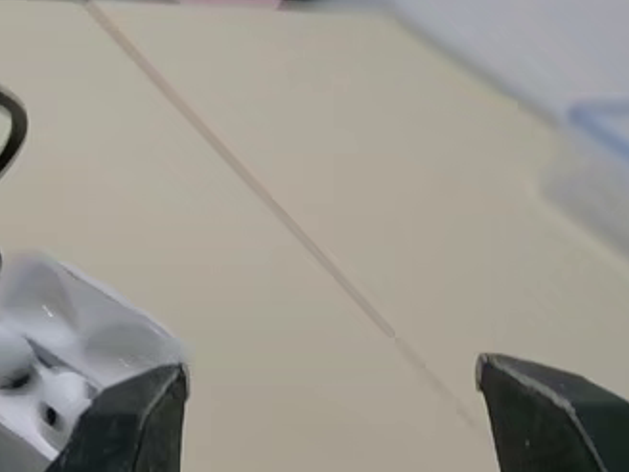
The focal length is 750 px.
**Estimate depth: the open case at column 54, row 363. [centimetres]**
15.6 cm

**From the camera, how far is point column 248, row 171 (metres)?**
0.535 m

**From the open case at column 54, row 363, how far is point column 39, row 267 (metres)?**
0.021 m

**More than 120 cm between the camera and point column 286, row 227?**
no

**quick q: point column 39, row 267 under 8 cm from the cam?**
no

